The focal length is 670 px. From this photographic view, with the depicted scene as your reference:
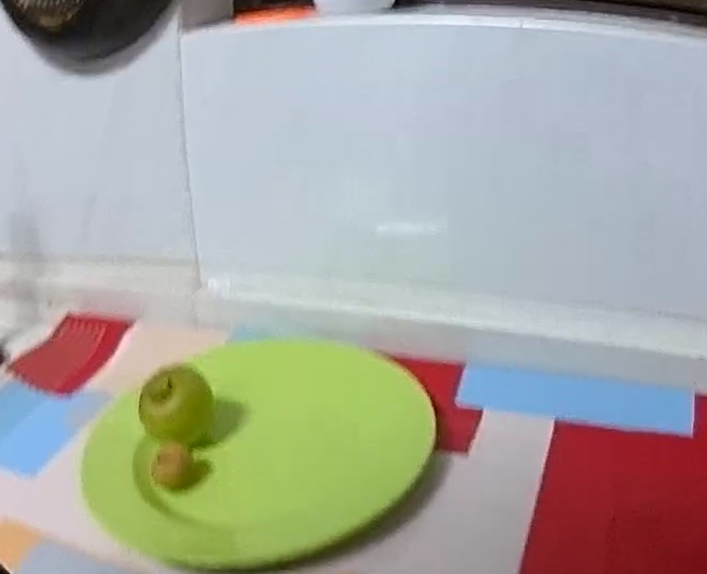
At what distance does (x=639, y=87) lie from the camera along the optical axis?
364 mm

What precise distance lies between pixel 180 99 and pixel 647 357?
1.267 ft

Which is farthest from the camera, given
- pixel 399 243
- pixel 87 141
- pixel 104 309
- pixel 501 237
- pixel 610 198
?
pixel 104 309

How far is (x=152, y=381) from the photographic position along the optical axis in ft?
1.304

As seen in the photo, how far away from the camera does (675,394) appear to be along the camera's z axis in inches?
15.64

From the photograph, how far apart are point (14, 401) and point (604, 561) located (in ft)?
1.452

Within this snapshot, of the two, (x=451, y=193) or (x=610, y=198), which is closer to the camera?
(x=610, y=198)

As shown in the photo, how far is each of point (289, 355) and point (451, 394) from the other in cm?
11.9

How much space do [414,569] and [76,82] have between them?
1.529 feet

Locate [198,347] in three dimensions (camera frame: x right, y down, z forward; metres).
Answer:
(-0.124, 0.044, 0.522)

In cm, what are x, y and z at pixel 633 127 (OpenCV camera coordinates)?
(16.3, -10.2, 37.5)

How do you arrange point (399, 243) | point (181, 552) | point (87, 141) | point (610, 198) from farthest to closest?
1. point (87, 141)
2. point (399, 243)
3. point (610, 198)
4. point (181, 552)

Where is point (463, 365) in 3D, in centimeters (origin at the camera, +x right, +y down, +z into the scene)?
(7.5, 5.3, 45.4)

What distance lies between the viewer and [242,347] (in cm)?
48.7

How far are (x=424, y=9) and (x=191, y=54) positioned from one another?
17.1 centimetres

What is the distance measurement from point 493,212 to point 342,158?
0.110 m

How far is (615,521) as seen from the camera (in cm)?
31.9

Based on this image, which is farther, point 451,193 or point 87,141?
point 87,141

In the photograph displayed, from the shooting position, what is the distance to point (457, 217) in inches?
17.45

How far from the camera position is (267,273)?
20.47 inches

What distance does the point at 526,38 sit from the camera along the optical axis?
1.251ft

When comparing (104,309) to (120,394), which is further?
(104,309)

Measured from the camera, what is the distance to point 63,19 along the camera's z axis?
0.458 metres
